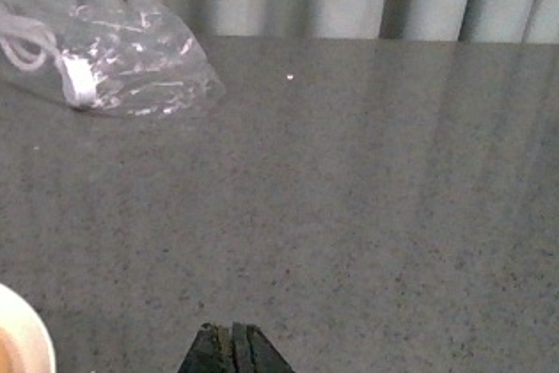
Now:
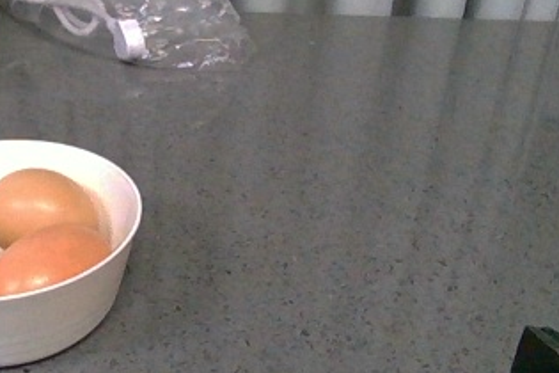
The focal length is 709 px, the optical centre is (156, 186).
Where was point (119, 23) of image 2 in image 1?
[67, 65]
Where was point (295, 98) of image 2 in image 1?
[268, 156]
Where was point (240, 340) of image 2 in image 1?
out of view
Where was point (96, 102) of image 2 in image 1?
[36, 165]
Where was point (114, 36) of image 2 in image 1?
[62, 78]
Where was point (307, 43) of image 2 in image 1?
[284, 77]
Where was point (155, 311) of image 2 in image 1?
out of view
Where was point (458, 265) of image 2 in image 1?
out of view
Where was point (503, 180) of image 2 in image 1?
[509, 274]
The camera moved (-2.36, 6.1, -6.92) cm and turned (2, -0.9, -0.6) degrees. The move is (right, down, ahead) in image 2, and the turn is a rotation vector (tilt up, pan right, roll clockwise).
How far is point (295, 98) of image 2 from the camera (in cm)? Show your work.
Match in image 1: (268, 156)
Lens distortion: small
With the camera's turn undone = (268, 156) rotated by (-2, 0.9, 0.6) degrees = (280, 182)
Parallax in y = 182 - 98 = 84 px
Pixels from centre = 182 - 186 = -4 px
Depth = (focal length * move down - pixels from centre * move ahead) / parallax = (709 * 6.1 - (-4) * (-6.92)) / 84 = (4324.9 - 27.68) / 84 = 4297.22 / 84 = 51.2 cm
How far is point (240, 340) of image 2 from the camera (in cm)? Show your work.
Match in image 1: out of view, so can't triangulate
Estimated depth ≈ 29.3 cm
